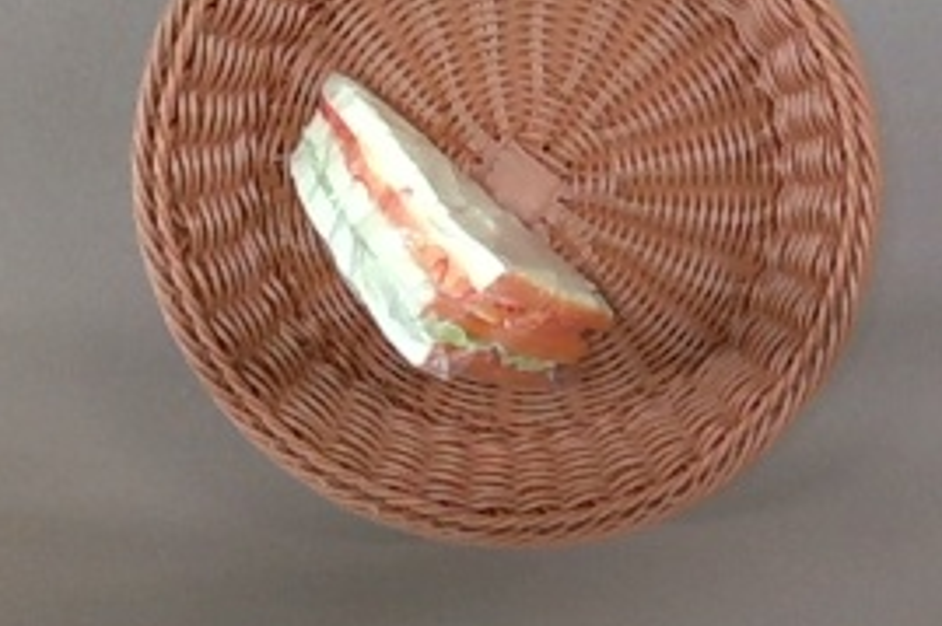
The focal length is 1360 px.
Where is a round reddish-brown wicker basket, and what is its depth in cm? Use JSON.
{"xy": [586, 15], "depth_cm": 55.8}
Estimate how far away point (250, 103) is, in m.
0.558
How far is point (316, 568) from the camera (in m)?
0.625
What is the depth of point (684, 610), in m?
0.633
